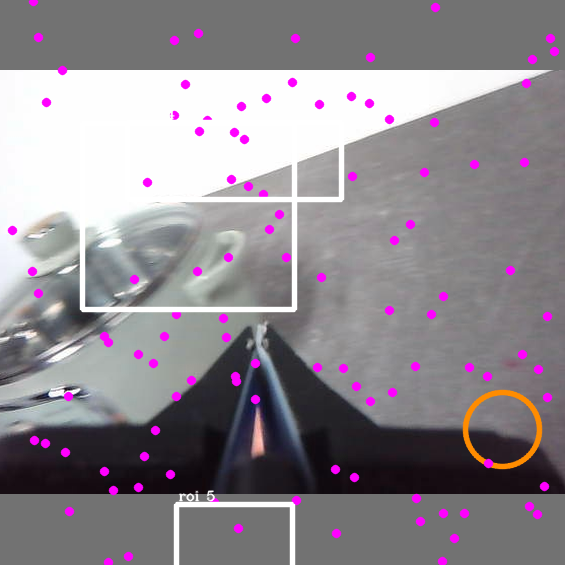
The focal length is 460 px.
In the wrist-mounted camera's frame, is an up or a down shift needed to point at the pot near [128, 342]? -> down
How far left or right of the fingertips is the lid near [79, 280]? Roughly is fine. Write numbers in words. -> left sixteen centimetres
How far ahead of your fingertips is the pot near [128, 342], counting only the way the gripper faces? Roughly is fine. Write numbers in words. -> fifteen centimetres
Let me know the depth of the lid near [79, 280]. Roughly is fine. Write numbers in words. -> forty centimetres
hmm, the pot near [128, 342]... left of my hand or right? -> left
